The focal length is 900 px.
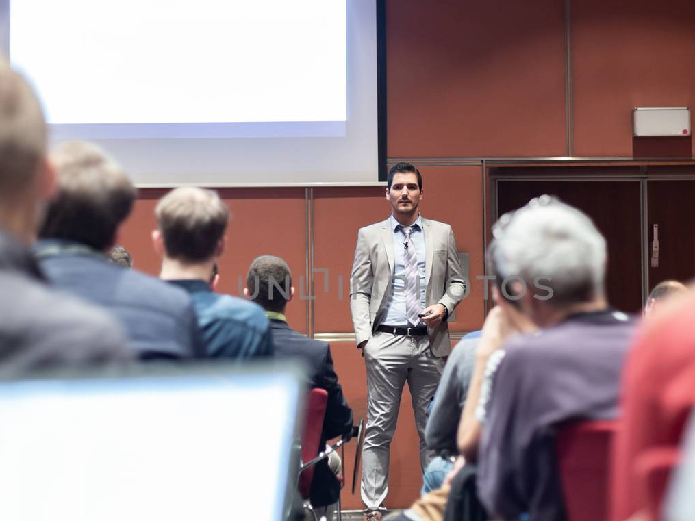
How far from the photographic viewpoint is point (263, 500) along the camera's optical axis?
957 millimetres

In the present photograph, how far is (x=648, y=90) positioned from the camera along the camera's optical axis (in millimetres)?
5717

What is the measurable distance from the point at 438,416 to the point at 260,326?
26.7 inches

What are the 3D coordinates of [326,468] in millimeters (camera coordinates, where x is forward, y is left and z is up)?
(3587, 82, -837)

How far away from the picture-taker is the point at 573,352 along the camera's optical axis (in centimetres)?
165

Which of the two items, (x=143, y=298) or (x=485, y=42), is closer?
(x=143, y=298)

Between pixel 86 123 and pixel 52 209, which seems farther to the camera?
pixel 86 123

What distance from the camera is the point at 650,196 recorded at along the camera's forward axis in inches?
234

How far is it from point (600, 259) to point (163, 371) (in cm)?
115

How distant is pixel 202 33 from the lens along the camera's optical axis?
5.77 metres

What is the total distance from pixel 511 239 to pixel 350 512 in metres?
3.98

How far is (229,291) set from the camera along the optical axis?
5746 mm

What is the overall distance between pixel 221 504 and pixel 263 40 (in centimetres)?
509

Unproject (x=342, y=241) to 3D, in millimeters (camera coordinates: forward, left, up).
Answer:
(5713, 29, 121)

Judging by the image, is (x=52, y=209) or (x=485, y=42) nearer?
(x=52, y=209)

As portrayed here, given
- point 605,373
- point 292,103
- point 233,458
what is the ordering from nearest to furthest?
point 233,458 → point 605,373 → point 292,103

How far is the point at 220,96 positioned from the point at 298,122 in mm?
516

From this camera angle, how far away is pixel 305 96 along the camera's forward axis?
572 centimetres

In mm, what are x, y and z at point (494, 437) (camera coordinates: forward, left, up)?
(1747, -289, -350)

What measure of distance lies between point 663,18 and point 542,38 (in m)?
0.79

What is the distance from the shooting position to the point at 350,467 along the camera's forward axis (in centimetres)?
561

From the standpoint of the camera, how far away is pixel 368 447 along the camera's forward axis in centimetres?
520

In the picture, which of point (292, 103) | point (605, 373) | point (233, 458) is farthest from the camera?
point (292, 103)
